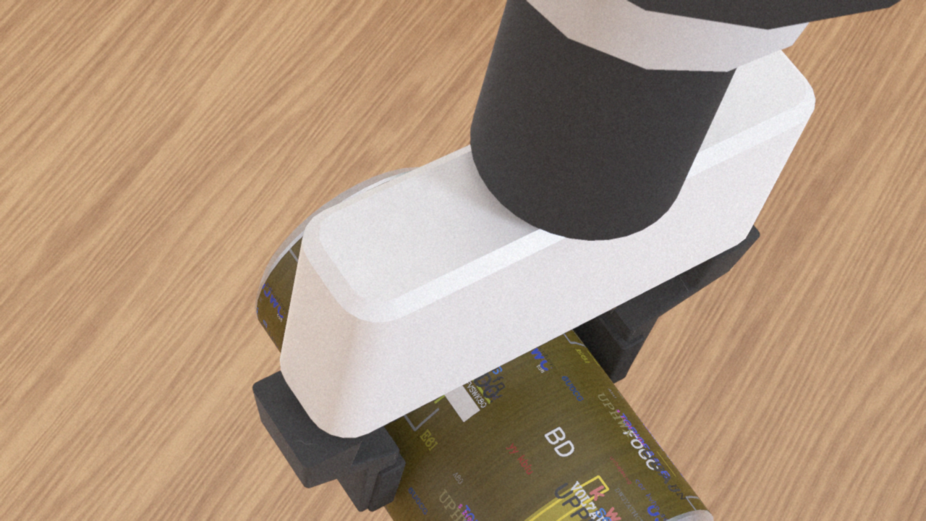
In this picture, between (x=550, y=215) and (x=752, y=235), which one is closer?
(x=550, y=215)

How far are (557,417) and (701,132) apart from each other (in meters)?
0.115

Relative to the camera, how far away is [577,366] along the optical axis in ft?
1.602

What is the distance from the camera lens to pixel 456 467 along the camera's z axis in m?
0.473

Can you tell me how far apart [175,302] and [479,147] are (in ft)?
3.964

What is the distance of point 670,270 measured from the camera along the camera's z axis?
46.0cm

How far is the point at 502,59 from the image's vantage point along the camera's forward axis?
37.7 centimetres

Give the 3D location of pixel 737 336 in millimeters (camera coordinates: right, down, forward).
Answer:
(218, 60, 1566)

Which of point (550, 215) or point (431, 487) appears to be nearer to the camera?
point (550, 215)

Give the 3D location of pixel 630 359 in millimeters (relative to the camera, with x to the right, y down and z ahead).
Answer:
(43, 26, 509)

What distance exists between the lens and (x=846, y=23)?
180.0cm

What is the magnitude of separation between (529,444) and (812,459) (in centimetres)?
105.7

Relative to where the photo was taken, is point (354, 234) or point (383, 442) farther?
point (383, 442)

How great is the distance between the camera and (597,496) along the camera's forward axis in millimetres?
464

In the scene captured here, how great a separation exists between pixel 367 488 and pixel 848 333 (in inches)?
45.08

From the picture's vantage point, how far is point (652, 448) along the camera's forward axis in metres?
0.484

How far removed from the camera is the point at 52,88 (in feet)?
5.697

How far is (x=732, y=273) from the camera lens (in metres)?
1.607

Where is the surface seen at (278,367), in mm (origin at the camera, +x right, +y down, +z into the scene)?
(-144, 84, 1541)

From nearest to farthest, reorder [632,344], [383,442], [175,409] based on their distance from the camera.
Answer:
[383,442] < [632,344] < [175,409]

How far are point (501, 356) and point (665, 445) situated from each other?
107.6 cm

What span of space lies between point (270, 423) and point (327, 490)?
1039 millimetres

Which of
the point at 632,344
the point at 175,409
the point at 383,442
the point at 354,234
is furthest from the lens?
the point at 175,409
